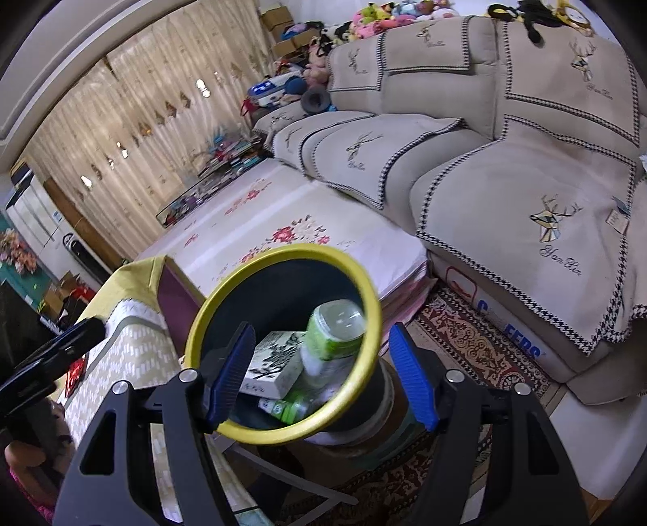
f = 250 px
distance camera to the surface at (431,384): 0.071 metres
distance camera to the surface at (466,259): 0.580 metres
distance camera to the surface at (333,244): 1.035 metres
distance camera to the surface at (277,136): 1.665 metres
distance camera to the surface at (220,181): 2.195 metres
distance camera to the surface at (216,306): 0.309 metres
